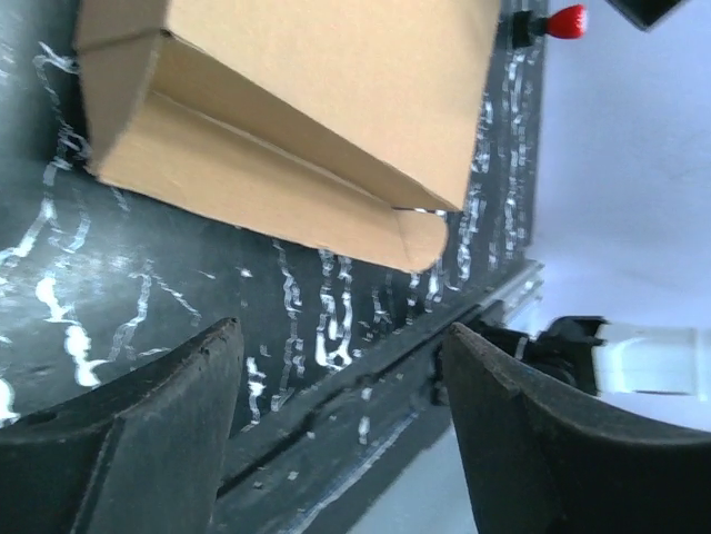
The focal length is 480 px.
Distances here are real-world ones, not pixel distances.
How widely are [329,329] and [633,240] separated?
0.574 m

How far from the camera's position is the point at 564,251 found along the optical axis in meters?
0.779

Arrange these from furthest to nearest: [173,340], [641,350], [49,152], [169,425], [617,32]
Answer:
1. [617,32]
2. [641,350]
3. [173,340]
4. [49,152]
5. [169,425]

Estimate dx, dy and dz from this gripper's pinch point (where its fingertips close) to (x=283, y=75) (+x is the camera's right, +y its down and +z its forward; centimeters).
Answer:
(-2.4, -9.7, 4.5)

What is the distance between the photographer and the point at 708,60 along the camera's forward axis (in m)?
0.617

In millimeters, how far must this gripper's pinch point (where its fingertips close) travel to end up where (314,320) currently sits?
189

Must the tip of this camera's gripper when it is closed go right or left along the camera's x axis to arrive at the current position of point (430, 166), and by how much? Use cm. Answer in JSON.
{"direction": "right", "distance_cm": 5.3}

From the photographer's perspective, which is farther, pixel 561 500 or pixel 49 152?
pixel 49 152

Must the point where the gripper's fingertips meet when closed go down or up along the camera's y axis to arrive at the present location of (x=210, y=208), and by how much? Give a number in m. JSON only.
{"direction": "up", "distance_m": 0.045}

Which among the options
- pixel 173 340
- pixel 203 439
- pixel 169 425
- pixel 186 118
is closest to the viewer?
pixel 169 425

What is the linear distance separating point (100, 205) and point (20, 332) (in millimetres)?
59

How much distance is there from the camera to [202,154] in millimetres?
218

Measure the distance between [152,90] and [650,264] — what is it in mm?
733

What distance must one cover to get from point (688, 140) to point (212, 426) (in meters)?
0.750

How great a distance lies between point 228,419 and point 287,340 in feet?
0.614

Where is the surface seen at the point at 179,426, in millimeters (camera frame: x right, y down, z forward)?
(-34, 30, 91)

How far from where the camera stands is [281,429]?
12.81 inches

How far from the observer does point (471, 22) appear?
1.077 feet

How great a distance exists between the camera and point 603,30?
0.671 meters

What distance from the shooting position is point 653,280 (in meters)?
0.716

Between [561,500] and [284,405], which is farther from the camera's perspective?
[284,405]

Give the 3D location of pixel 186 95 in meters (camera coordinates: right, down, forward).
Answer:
(-0.073, -0.073, 0.204)

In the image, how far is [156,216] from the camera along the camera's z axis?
224mm

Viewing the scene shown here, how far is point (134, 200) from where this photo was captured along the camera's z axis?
0.214 meters

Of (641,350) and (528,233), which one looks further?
(528,233)

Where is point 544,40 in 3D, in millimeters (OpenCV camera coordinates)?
(267, -318, 678)

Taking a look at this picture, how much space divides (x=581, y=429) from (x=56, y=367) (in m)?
0.203
